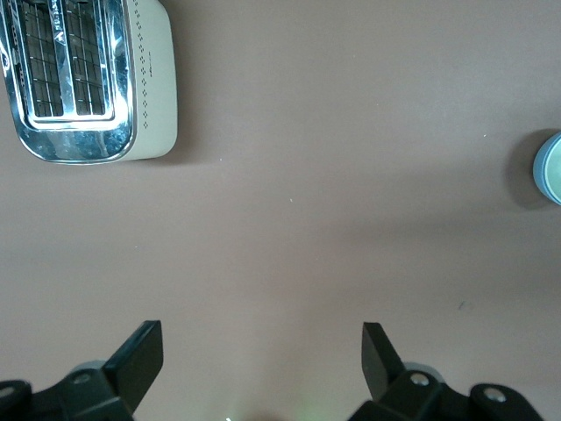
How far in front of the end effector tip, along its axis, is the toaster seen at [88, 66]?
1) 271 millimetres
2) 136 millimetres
1) 271 millimetres
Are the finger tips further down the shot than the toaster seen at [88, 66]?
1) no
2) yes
2) yes
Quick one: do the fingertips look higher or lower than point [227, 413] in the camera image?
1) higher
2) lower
1) higher
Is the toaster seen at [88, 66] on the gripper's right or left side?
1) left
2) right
1) left
